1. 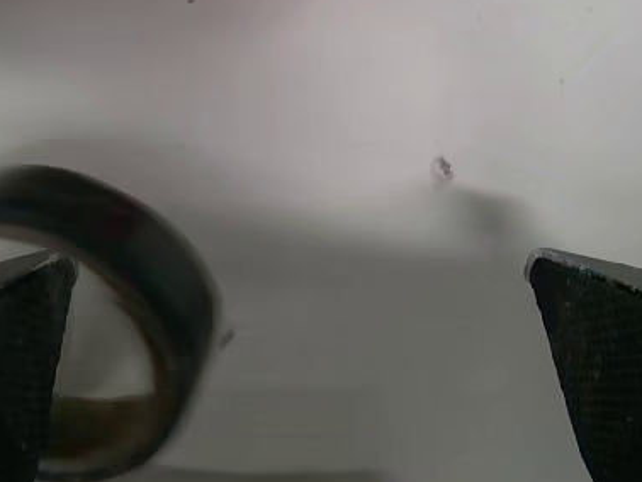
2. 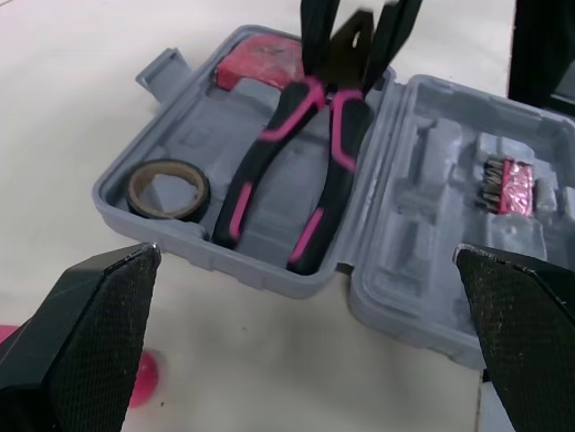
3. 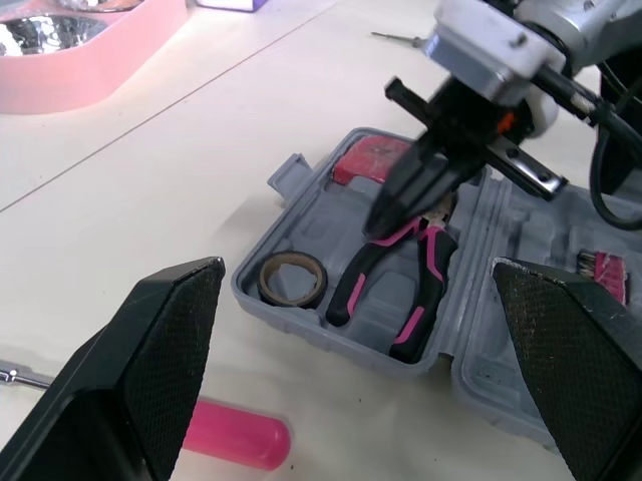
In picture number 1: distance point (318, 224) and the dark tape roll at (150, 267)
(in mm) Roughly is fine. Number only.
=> 31
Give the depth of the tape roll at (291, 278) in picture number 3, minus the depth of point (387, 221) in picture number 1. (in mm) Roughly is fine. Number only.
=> 130
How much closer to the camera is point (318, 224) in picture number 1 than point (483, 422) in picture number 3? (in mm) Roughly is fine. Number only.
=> 85
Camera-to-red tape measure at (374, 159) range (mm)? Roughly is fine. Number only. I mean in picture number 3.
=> 313
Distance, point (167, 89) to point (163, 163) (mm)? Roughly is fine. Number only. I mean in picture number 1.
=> 12
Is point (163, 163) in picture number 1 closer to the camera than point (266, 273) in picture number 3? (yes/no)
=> Yes.
